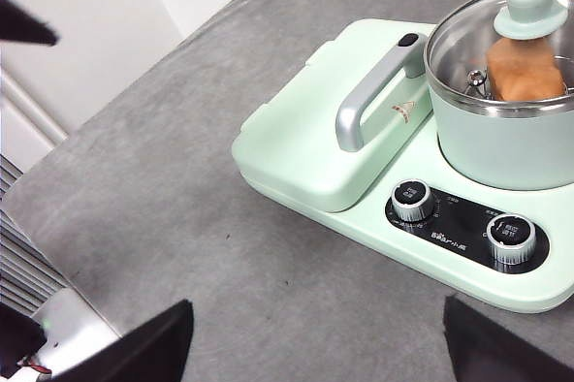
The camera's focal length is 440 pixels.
**How far should the lid at (528, 45) move left/right, up/down and forward/back, in the camera's frame, to reach where the cooker at (456, 258) is?**
left by 0.048 m, down by 0.160 m and forward by 0.016 m

**Judging by the camera view, is the potato at (524, 69) farther away than 0.14 m from the gripper's fingertips, straight-line? Write 1 for yes and 0 for no.**
1

**Gripper needs clearance from the pot at (528, 137). Right or left?**
left

**Toward the pot at (528, 137) in the image: is the cooker at (456, 258) moved up or down?**
up

